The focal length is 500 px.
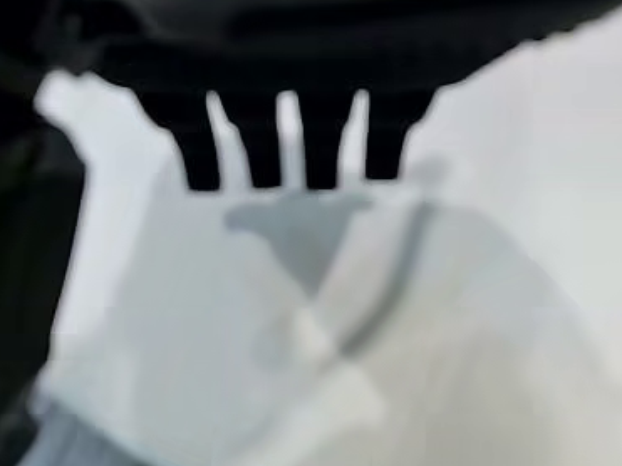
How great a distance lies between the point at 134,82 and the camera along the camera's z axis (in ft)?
0.241

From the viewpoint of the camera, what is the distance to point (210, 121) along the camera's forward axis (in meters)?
0.117

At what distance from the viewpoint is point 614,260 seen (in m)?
0.260

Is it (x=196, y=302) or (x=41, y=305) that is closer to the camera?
(x=41, y=305)

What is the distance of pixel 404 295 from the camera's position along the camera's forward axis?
0.266 m

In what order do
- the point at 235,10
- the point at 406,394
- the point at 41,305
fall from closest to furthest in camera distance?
1. the point at 235,10
2. the point at 41,305
3. the point at 406,394

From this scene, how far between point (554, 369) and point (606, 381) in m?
0.024

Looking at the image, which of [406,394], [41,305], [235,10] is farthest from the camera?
[406,394]

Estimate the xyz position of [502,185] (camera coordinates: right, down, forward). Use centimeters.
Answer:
(10.6, -2.7, 27.7)

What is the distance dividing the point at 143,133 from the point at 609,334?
0.279m

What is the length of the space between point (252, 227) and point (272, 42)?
0.224 m

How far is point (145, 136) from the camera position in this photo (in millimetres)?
307

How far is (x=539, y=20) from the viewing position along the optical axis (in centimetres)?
6.1

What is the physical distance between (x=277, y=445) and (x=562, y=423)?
0.135m

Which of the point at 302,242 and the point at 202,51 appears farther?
the point at 302,242

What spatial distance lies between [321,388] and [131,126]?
191mm

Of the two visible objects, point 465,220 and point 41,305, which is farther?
point 465,220

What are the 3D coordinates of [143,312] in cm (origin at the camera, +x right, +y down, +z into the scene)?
(-9.1, 4.3, 28.0)

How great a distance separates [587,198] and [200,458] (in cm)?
24.1

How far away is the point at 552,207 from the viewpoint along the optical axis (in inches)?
10.65

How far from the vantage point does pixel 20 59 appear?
6.6 centimetres

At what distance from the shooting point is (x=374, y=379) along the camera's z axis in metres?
0.257

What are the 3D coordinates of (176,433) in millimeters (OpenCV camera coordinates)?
(-67, 99, 264)
